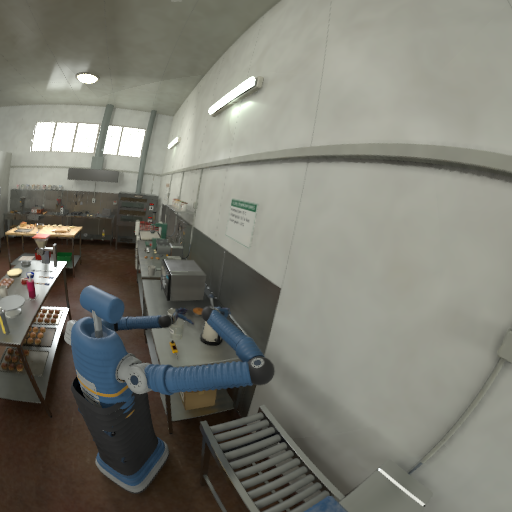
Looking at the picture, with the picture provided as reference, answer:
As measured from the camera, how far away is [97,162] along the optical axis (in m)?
5.500

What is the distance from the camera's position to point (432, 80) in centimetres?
57.2

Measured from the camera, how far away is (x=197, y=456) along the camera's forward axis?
1396 millimetres

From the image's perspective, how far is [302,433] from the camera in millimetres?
1161

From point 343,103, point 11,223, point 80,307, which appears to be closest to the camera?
point 343,103

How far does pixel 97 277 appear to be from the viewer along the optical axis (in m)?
4.118

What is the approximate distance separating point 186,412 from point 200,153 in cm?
322.5

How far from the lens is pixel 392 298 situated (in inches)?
32.07

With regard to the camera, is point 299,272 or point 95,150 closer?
point 299,272

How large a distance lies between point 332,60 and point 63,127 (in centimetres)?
810.6

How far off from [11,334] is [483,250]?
2.641 m

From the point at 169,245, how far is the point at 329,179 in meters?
2.436

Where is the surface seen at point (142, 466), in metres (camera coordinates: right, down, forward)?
(-0.782, 1.451, 1.009)

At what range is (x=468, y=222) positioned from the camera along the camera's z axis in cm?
55.3

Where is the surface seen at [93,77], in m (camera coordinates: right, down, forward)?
(-3.565, -3.916, 3.173)

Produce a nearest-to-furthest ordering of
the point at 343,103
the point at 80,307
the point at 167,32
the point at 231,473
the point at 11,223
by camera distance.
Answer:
the point at 231,473 → the point at 343,103 → the point at 167,32 → the point at 80,307 → the point at 11,223

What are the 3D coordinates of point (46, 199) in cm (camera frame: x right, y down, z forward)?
(-665.8, -179.6, 517.8)

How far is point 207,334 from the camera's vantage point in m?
1.660

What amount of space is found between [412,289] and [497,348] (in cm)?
41.1

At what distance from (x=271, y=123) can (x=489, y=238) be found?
159.1cm

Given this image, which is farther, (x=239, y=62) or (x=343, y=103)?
(x=239, y=62)

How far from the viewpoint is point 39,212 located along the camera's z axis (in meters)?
4.835

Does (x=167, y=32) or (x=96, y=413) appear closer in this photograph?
(x=96, y=413)
